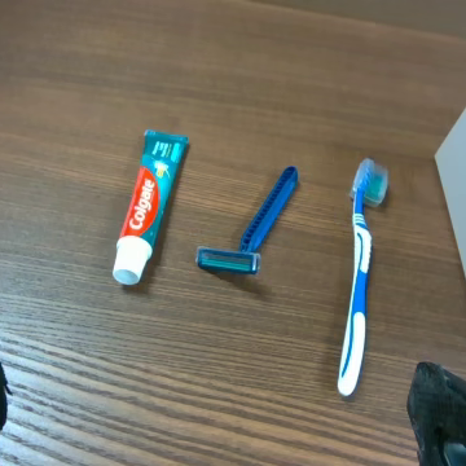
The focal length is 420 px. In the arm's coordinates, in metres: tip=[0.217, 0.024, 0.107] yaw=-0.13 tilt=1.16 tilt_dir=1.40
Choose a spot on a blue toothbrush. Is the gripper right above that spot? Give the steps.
Blue toothbrush: at (369, 189)
Spot straight below the gripper: below the picture
Error right in the picture ≈ 0.128 m
Error up in the picture ≈ 0.191 m
Picture right, in the arm's axes = (cos(yaw), sin(yaw)) = (cos(-0.13), sin(-0.13)) = (0.992, -0.130)
Picture up, in the arm's axes = (-sin(yaw), cos(yaw)) = (0.130, 0.992)
Move = error right × picture right + error up × picture up = 0.128 × (0.992, -0.130) + 0.191 × (0.130, 0.992) = (0.152, 0.173) m
Goal = tip + move = (0.217, 0.024) + (0.152, 0.173) = (0.369, 0.197) m
Length of the move = √(0.152² + 0.173²) = 0.230 m
Lined up (within 0.02 m)? 0.230 ≥ 0.02, so no
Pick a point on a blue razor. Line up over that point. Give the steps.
Blue razor: at (240, 260)
Spot straight below the gripper: below the picture
Error right in the picture ≈ 0.028 m
Error up in the picture ≈ 0.118 m
Picture right, in the arm's axes = (cos(yaw), sin(yaw)) = (cos(-0.13), sin(-0.13)) = (0.992, -0.130)
Picture up, in the arm's axes = (-sin(yaw), cos(yaw)) = (0.130, 0.992)
Move = error right × picture right + error up × picture up = 0.028 × (0.992, -0.130) + 0.118 × (0.130, 0.992) = (0.043, 0.113) m
Goal = tip + move = (0.217, 0.024) + (0.043, 0.113) = (0.260, 0.137) m
Length of the move = √(0.043² + 0.113²) = 0.121 m
Already lined up (within 0.02 m)? 0.121 ≥ 0.02, so no
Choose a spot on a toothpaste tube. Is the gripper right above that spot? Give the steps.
Toothpaste tube: at (165, 146)
Spot straight below the gripper: below the picture
Error right in the picture ≈ -0.025 m
Error up in the picture ≈ 0.223 m
Picture right, in the arm's axes = (cos(yaw), sin(yaw)) = (cos(-0.13), sin(-0.13)) = (0.992, -0.130)
Picture up, in the arm's axes = (-sin(yaw), cos(yaw)) = (0.130, 0.992)
Move = error right × picture right + error up × picture up = -0.025 × (0.992, -0.130) + 0.223 × (0.130, 0.992) = (0.004, 0.224) m
Goal = tip + move = (0.217, 0.024) + (0.004, 0.224) = (0.221, 0.248) m
Length of the move = √(0.004² + 0.224²) = 0.224 m
Lined up (within 0.02 m)? 0.224 ≥ 0.02, so no
